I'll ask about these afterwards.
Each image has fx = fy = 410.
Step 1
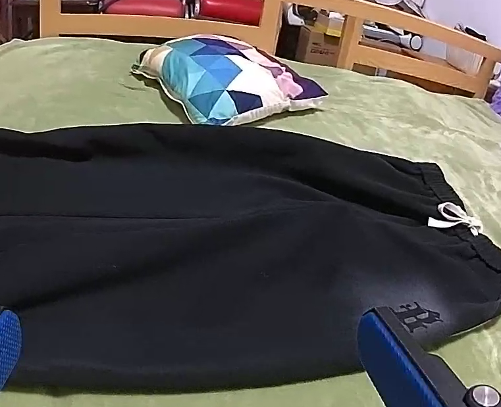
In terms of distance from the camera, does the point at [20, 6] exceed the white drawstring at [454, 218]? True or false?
True
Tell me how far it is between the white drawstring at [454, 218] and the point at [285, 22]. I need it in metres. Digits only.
1.644
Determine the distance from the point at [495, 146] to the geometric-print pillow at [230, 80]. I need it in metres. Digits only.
0.895
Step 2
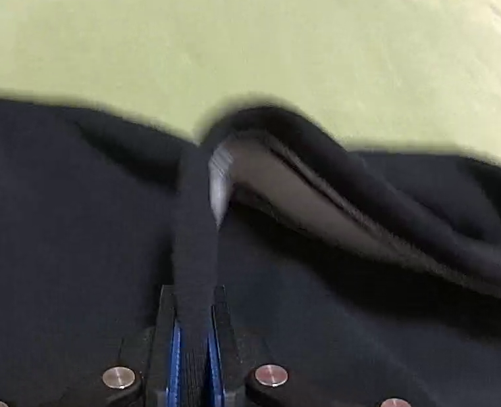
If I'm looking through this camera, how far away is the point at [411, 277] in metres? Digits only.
0.208
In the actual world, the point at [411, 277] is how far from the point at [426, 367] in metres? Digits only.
0.050
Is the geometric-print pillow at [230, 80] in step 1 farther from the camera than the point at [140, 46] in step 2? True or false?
True
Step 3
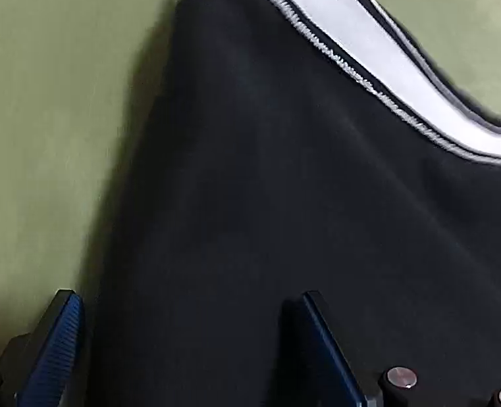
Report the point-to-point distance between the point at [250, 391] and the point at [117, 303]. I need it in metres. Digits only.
0.050
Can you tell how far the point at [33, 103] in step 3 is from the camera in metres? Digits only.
0.130
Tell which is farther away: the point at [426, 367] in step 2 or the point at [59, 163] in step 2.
point at [59, 163] in step 2
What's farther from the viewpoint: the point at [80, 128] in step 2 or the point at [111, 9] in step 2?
point at [111, 9] in step 2
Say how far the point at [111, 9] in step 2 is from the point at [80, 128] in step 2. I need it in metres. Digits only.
0.210
